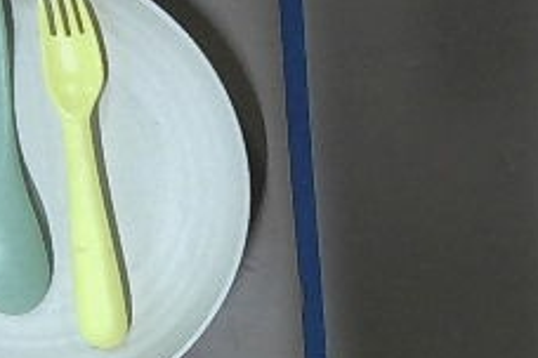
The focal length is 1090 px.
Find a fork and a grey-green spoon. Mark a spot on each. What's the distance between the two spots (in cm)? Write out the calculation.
Fork: at (69, 29), depth ≈ 45.6 cm
Grey-green spoon: at (8, 255), depth ≈ 47.8 cm
Offset across the image ≈ 10.0 cm
Depth offset = 47.8 - 45.6 = 2.2 cm
Straight-line distance = √(offset across the image² + depth offset²) = √(10.0² + 2.2²) = 10.2 cm
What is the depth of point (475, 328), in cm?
50.0
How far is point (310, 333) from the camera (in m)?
0.50
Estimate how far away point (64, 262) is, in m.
0.49
